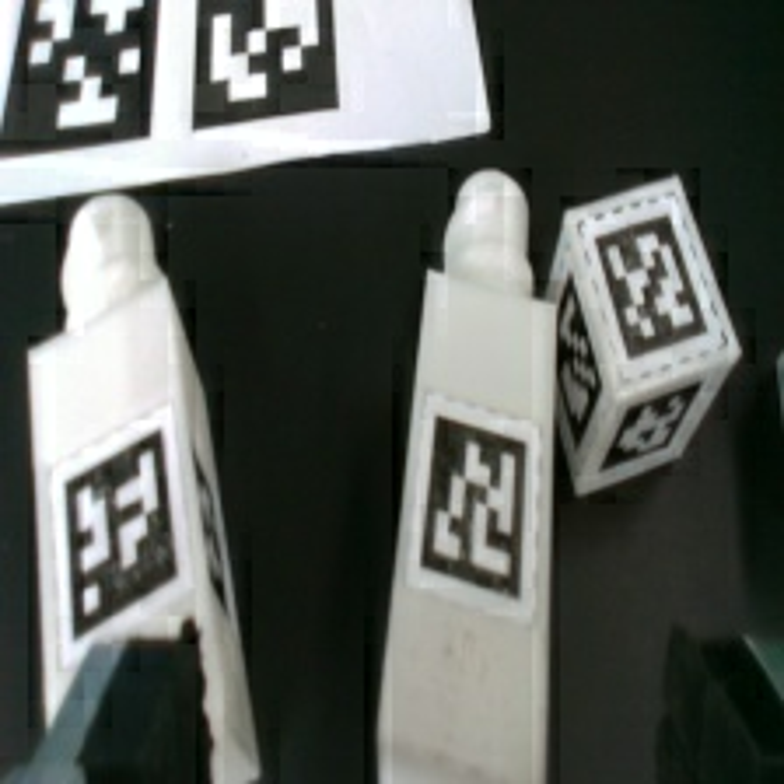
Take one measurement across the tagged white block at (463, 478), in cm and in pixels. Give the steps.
True size ~ 3.0 cm
Endpoints: (409, 477), (552, 480)
Size in the image = sqrt((552 - 409)**2 + (480 - 477)**2) = 143 px
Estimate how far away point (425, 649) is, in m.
0.105
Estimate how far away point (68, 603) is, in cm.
10.6
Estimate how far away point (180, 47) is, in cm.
19.0
